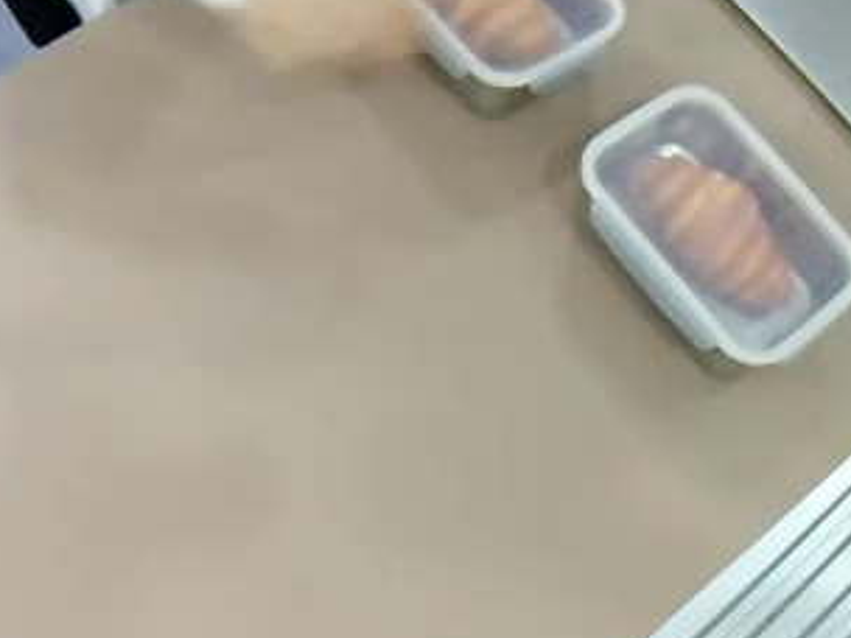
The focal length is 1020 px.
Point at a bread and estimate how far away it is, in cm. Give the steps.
Position in the image: (704, 214)
Endpoints: (655, 154), (779, 303)
Apparent span = sqrt((779 - 655)^2 + (303 - 154)^2) = 194 px
Real span: about 13.8 cm
Depth = focal length * real span / apparent span = 1020 * 13.8 / 194 = 72.6 cm
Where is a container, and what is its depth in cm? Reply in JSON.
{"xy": [692, 130], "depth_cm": 70.1}
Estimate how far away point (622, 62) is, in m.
0.748
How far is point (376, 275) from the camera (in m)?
0.664
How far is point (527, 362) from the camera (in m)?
0.666
